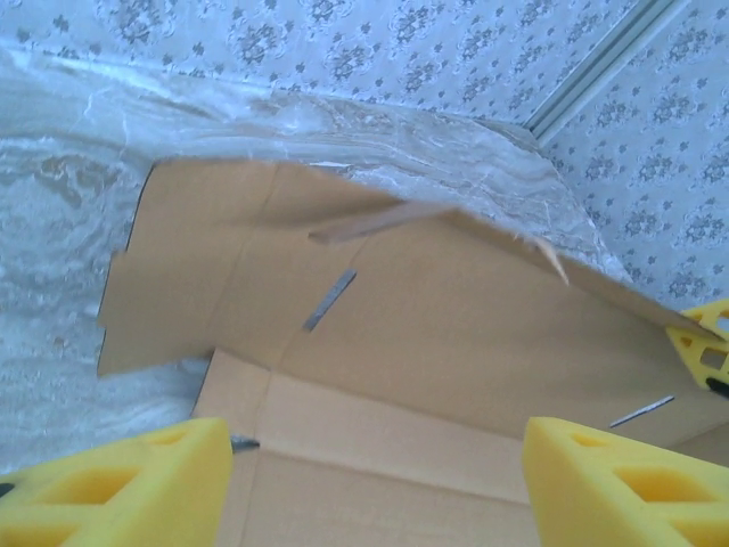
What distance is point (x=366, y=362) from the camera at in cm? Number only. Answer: 29.4
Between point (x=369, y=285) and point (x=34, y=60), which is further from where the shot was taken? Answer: point (x=34, y=60)
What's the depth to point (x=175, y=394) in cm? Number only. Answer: 28.5
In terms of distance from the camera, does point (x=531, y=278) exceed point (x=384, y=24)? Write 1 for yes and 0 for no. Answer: 0
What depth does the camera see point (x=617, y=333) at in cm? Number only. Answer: 26.6
